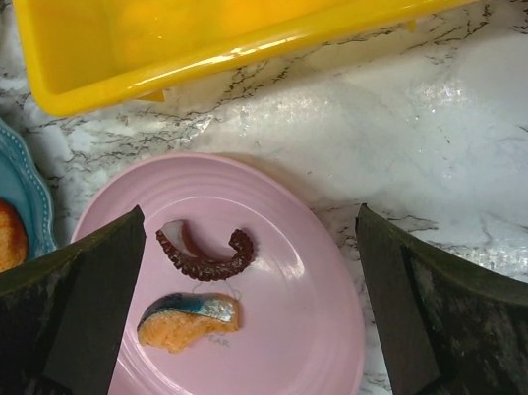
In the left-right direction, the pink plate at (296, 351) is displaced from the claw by 1.0 in to the right.
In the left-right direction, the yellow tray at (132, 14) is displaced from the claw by 3.2 in to the left.
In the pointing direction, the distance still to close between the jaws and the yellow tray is 6.4 in.
